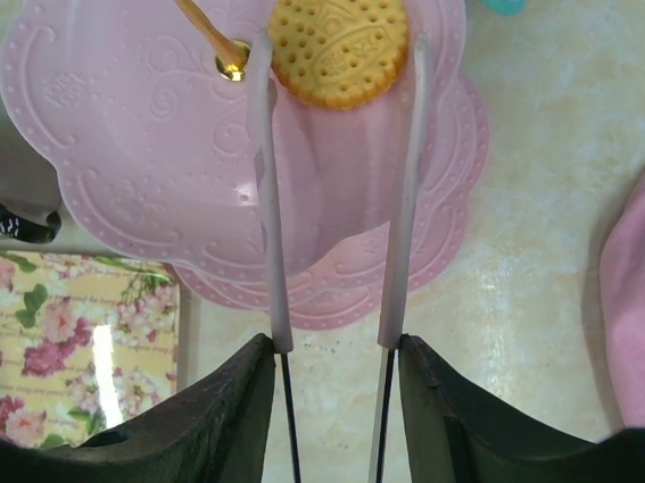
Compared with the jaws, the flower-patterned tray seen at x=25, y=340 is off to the left.
